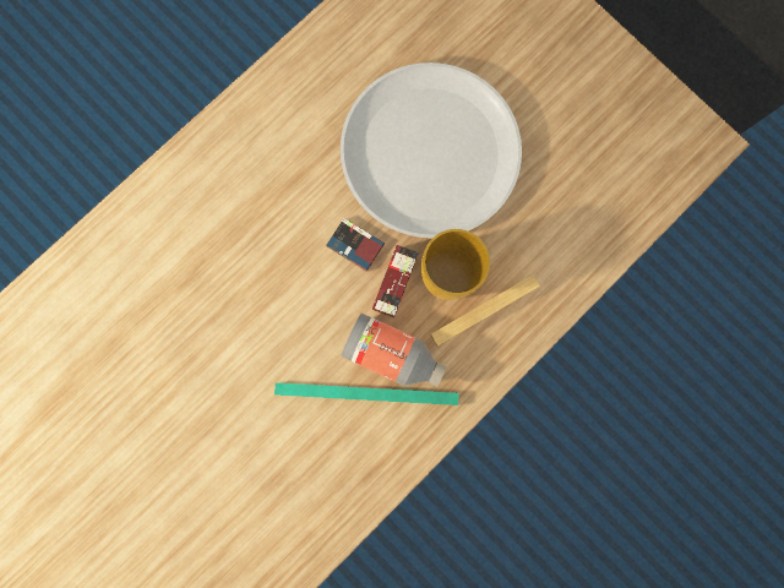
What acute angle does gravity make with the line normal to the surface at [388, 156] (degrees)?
0
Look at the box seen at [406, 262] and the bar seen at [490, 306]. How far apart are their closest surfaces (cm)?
5.5
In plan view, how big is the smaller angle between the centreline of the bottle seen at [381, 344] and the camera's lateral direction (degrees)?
25
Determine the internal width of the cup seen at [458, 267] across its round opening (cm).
7.8
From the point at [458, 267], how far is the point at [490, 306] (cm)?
7.3
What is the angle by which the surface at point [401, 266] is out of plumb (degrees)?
90
